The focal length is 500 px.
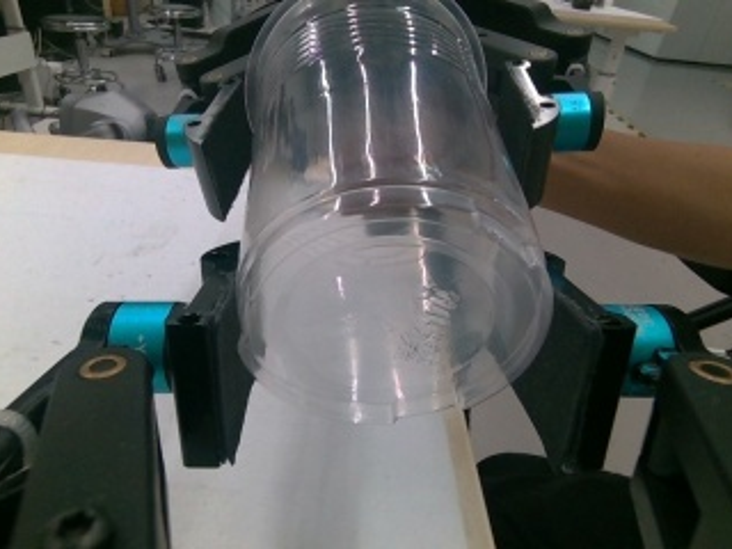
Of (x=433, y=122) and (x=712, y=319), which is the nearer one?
(x=433, y=122)

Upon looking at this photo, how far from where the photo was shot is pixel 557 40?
157 mm

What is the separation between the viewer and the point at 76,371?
6.6cm

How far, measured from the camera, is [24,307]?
0.300 m

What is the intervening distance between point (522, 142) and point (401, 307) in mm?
51

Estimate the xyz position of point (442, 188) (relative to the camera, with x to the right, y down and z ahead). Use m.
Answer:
(0.012, -0.014, 0.080)

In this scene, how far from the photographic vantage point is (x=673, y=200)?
0.303 m

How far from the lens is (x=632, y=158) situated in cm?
30.0

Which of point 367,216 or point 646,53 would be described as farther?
point 646,53

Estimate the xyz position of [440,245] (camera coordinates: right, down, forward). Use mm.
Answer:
(11, -4, 78)

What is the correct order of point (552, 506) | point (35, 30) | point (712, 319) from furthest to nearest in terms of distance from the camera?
point (35, 30) → point (712, 319) → point (552, 506)

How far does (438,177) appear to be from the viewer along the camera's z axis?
8.2 cm

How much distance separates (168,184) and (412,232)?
17.93 inches

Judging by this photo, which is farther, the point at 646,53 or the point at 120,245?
the point at 646,53

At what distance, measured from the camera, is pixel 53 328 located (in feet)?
0.952

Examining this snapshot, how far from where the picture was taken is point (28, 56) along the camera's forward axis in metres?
2.193

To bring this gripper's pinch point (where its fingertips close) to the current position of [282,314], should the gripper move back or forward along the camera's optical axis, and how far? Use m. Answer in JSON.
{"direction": "back", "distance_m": 0.030}

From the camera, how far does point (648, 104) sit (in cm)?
349.0

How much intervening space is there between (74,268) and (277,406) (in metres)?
0.194

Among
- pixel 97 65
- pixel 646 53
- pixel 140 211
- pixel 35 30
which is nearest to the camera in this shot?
pixel 140 211

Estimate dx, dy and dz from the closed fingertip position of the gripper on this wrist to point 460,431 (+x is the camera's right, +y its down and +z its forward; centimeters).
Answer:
(4.8, 7.6, 15.4)

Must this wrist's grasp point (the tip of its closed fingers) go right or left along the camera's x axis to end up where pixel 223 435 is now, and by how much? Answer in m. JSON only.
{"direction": "left", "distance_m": 0.027}

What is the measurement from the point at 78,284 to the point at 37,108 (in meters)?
2.521

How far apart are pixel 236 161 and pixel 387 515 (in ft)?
0.553

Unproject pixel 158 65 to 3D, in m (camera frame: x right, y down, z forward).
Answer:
(-1.408, -1.424, 3.271)

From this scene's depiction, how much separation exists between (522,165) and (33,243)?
0.379m

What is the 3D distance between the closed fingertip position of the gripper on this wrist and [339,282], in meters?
0.034
